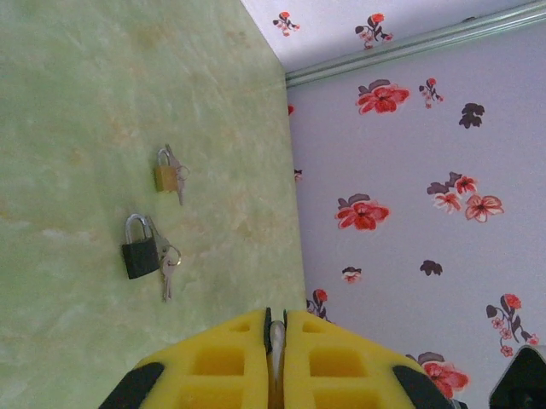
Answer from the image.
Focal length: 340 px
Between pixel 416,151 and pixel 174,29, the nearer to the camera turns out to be pixel 174,29.
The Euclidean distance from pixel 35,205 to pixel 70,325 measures 3.2 in.
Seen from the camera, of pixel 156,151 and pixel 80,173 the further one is pixel 156,151.
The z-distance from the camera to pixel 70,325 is 8.5 in.
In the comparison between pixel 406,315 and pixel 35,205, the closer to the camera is pixel 35,205.
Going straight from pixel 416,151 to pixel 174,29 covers 22.2 in.
